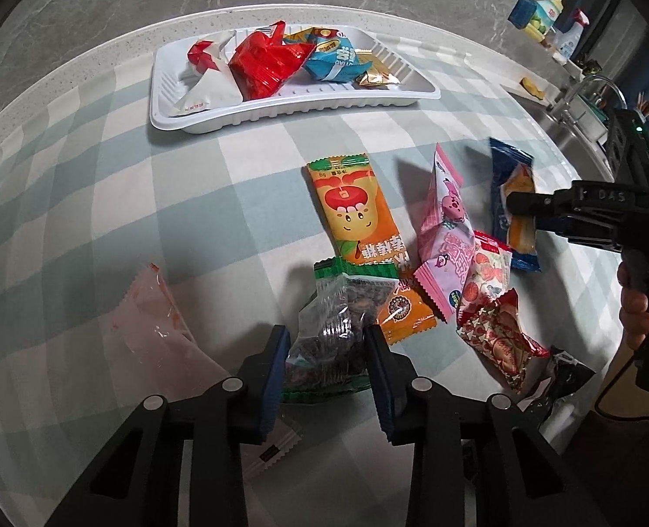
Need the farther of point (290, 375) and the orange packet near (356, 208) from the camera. The orange packet near (356, 208).
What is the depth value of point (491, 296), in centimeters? Close to 15 cm.
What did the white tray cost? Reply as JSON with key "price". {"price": "can't tell from the photo"}
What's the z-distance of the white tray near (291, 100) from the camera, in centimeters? Approximately 17 cm.
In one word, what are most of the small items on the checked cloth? Packets
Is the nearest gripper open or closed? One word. Open
